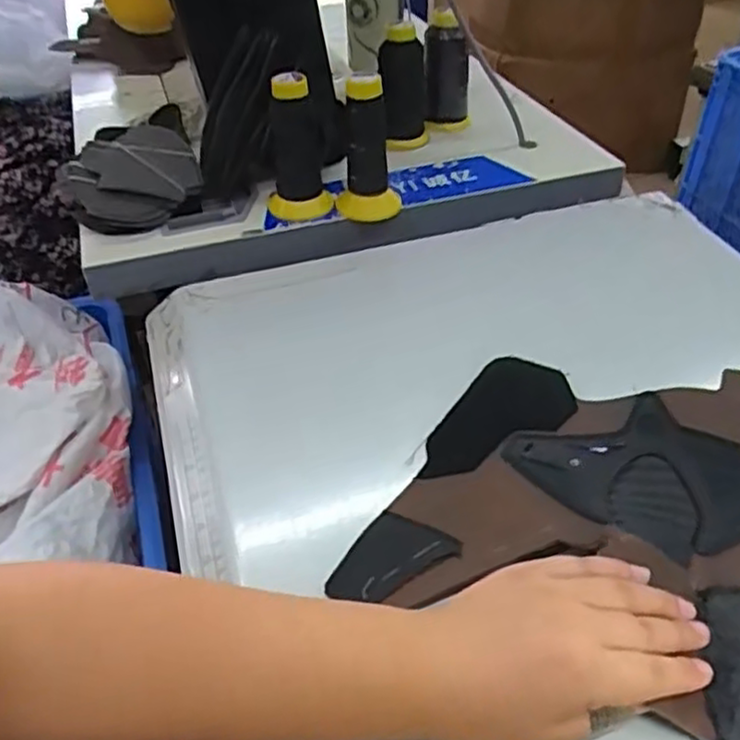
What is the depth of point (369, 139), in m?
0.623
